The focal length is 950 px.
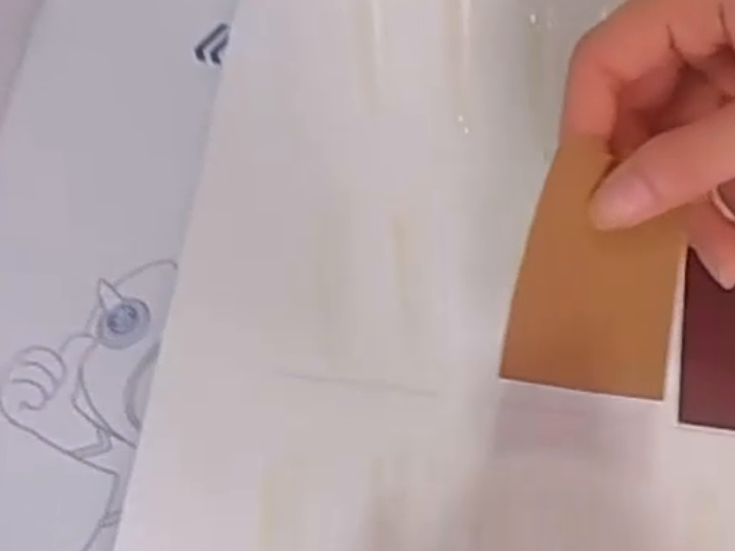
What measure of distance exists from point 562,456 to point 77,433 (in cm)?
14.5

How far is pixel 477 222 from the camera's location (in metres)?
0.304

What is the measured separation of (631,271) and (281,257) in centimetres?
10.8

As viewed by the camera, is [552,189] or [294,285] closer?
[552,189]

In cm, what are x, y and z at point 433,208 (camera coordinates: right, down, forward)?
(2.1, -2.2, 30.8)

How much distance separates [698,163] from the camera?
25.4 cm

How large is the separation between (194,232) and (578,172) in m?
0.123

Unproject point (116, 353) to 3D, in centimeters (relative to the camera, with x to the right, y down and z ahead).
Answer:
(-7.7, 2.4, 29.6)

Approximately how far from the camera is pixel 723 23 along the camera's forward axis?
25.1 cm

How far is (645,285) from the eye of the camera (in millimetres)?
269

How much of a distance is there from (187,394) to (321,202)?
74 mm

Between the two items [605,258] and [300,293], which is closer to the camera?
[605,258]

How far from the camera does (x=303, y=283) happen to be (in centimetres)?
29.7

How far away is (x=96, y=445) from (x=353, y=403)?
0.077 meters

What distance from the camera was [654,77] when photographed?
0.897ft

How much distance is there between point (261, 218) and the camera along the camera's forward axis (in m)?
0.309

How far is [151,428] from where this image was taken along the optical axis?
0.287 m

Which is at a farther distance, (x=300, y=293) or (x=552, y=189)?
(x=300, y=293)

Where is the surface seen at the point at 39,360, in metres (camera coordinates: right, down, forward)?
(-0.100, 0.026, 0.297)

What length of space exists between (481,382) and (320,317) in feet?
0.175

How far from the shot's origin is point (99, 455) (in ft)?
0.940
